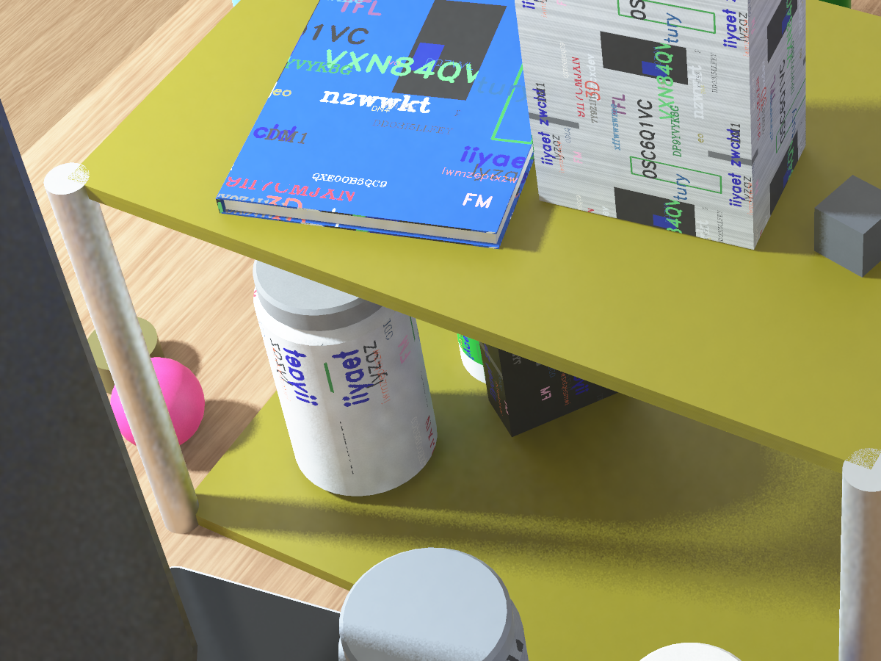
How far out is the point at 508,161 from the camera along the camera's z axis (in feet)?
2.988

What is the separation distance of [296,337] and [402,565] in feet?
0.530

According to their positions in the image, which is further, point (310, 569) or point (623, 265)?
point (310, 569)

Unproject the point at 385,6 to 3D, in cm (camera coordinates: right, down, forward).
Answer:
(-2.5, -15.0, 99.3)

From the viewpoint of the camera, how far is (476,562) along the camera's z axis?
90.6cm

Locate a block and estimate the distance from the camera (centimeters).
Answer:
(850, 226), 83.9 centimeters

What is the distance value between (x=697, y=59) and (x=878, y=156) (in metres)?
0.129

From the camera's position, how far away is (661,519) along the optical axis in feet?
3.549

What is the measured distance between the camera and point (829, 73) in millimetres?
938

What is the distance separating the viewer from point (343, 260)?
2.941 feet

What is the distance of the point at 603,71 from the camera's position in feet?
2.736

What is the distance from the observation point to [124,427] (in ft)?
3.742

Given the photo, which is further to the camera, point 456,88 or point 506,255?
point 456,88

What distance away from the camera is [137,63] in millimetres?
1400

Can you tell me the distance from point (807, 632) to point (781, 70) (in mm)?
310

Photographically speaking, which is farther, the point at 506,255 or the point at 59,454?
the point at 506,255

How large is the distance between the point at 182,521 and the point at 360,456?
0.106 metres

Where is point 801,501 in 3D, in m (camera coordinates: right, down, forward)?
(0.182, 0.087, 1.078)
